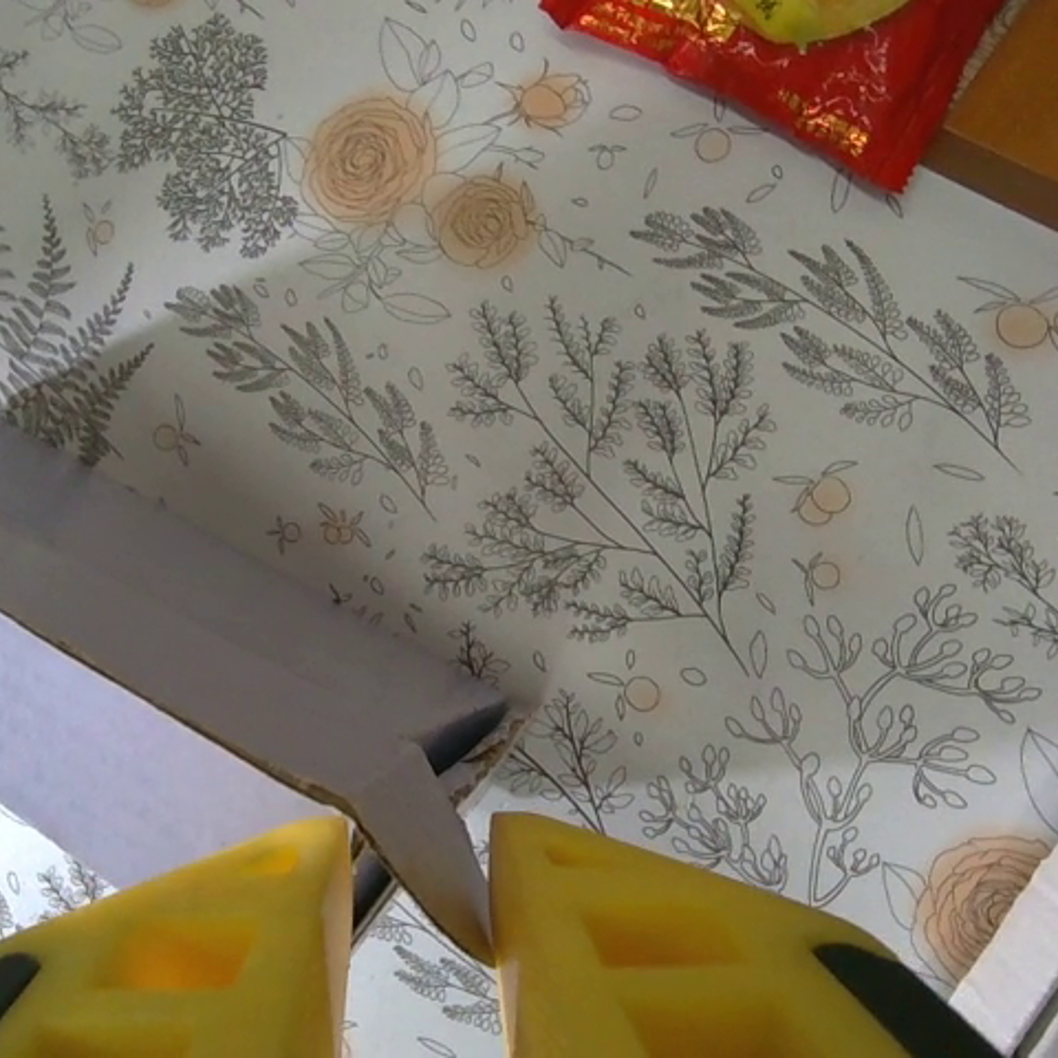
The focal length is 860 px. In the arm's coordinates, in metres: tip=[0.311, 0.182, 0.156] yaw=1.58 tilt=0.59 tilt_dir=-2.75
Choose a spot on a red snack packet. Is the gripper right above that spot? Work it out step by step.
Red snack packet: at (867, 98)
Where the gripper would land: (546, 714)
Gap right in the image: about 0.086 m
Gap up in the image: about 0.151 m
Image right, in the arm's axes = (cos(yaw), sin(yaw)) = (cos(1.58), sin(1.58)) = (-0.009, 1.000)
Image up, in the arm's axes = (-sin(yaw), cos(yaw)) = (-1.000, -0.009)
Move = gap right * image right + gap up * image up = 0.086 * (-0.009, 1.000) + 0.151 * (-1.000, -0.009) = (-0.152, 0.085) m
New position = tip + move = (0.311, 0.182) + (-0.152, 0.085) = (0.159, 0.267) m
Distance to move = sqrt((-0.152)^2 + 0.085^2) = 0.174 m
Lined up (within 0.02 m)? 0.174 >= 0.02, so no
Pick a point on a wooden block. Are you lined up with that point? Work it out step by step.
Wooden block: at (1023, 137)
Where the gripper would land: (546, 714)
Gap right in the image: about 0.117 m
Gap up in the image: about 0.133 m
Image right, in the arm's axes = (cos(yaw), sin(yaw)) = (cos(1.58), sin(1.58)) = (-0.009, 1.000)
Image up, in the arm's axes = (-sin(yaw), cos(yaw)) = (-1.000, -0.009)
Move = gap right * image right + gap up * image up = 0.117 * (-0.009, 1.000) + 0.133 * (-1.000, -0.009) = (-0.134, 0.116) m
New position = tip + move = (0.311, 0.182) + (-0.134, 0.116) = (0.177, 0.298) m
Distance to move = sqrt((-0.134)^2 + 0.116^2) = 0.177 m
Lined up (within 0.02 m)? 0.177 >= 0.02, so no
